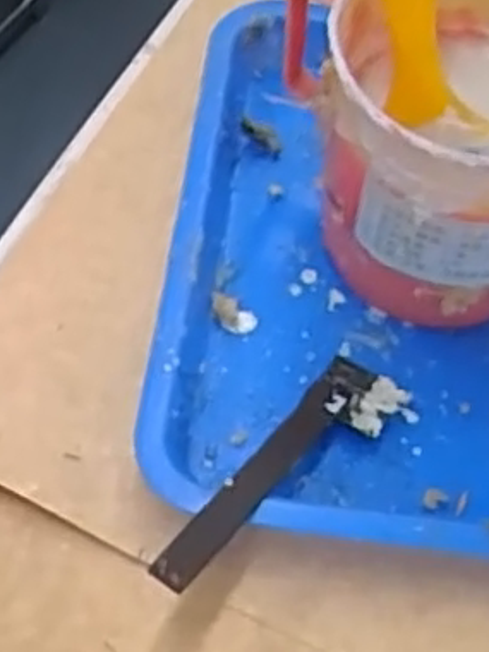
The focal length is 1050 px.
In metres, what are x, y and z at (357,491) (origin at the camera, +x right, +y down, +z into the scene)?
(0.047, 0.069, 0.436)

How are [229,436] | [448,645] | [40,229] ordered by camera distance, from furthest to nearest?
1. [40,229]
2. [229,436]
3. [448,645]

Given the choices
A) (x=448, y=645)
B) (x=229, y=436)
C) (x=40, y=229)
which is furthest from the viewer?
(x=40, y=229)

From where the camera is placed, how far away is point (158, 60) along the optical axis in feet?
1.801

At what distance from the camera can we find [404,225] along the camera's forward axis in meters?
0.412

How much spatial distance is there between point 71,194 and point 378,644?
255mm

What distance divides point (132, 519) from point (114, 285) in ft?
0.375

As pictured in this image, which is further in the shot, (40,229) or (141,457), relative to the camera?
(40,229)

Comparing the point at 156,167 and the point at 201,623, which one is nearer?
the point at 201,623

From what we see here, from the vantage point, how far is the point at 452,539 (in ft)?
1.319

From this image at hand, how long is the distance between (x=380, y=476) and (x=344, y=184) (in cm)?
12.3

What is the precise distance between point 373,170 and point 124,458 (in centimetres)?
16.0

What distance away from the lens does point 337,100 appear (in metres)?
0.408

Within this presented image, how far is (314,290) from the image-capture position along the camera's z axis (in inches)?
19.03

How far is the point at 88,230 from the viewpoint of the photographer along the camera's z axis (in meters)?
0.499

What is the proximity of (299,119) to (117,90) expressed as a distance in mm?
97

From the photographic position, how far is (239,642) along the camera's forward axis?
404 mm

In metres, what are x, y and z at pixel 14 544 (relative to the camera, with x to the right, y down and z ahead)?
(-0.093, 0.089, 0.421)

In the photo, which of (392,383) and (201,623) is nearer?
(201,623)

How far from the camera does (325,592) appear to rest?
1.361 feet

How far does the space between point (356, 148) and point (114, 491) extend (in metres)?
0.169

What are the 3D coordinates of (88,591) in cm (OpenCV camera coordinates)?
(-6.2, 10.5, 41.3)

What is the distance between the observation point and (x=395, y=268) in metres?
0.441
